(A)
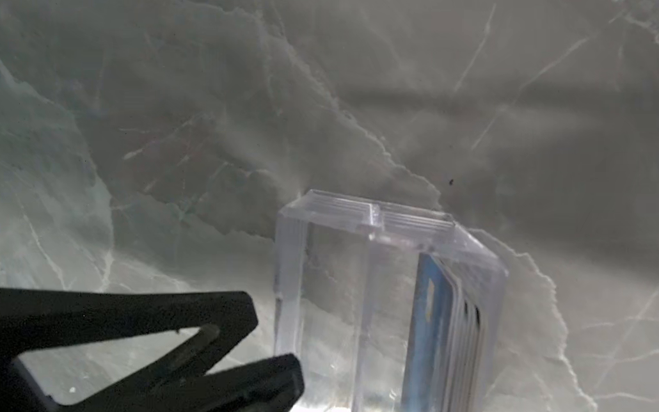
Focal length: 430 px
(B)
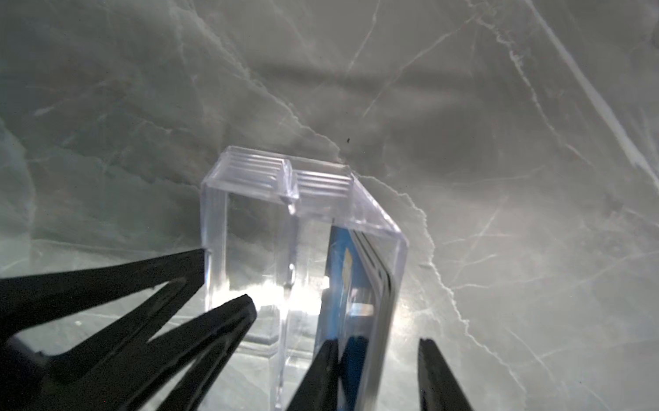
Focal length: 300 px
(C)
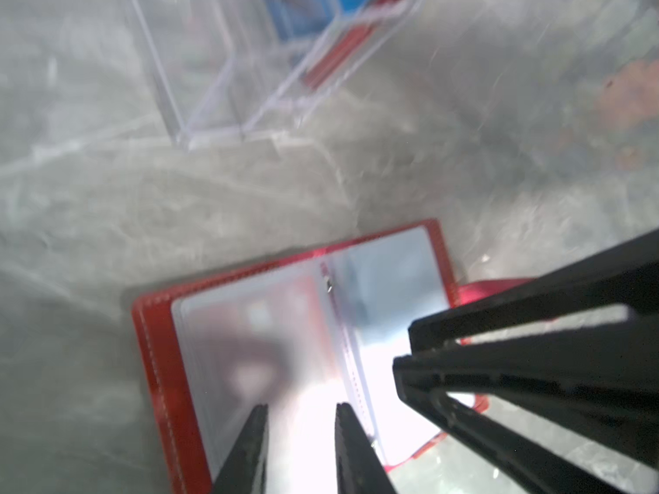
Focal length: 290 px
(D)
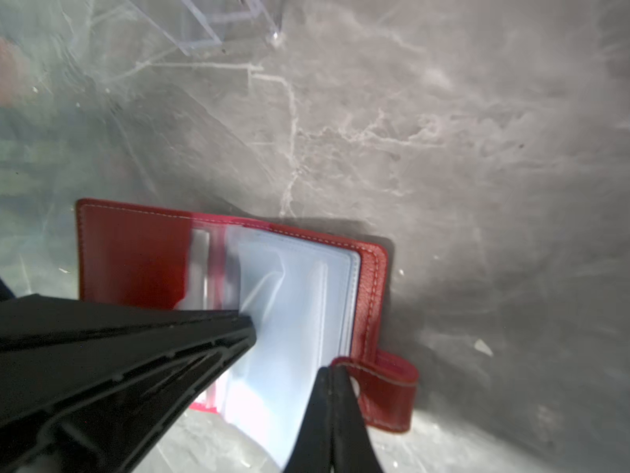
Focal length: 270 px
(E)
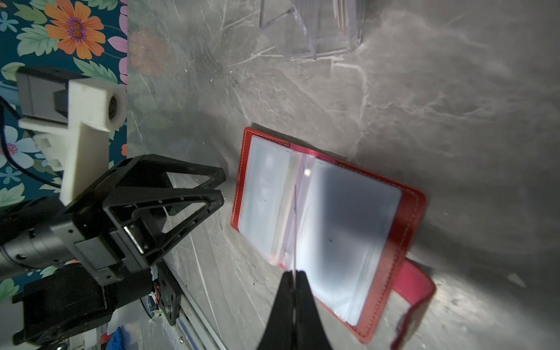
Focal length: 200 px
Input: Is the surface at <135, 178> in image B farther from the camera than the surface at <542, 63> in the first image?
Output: yep
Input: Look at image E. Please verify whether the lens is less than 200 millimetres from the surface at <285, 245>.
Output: yep
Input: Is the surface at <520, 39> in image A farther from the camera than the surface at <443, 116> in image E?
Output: yep
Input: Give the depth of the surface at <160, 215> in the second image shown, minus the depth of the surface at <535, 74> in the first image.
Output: 25 millimetres
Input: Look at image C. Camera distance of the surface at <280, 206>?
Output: 144 millimetres
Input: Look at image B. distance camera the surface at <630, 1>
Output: 97 millimetres
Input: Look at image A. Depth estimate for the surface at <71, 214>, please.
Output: 231 millimetres
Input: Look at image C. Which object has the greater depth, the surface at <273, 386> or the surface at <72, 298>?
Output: the surface at <273, 386>
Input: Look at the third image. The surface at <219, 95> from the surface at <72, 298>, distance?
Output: 104 millimetres
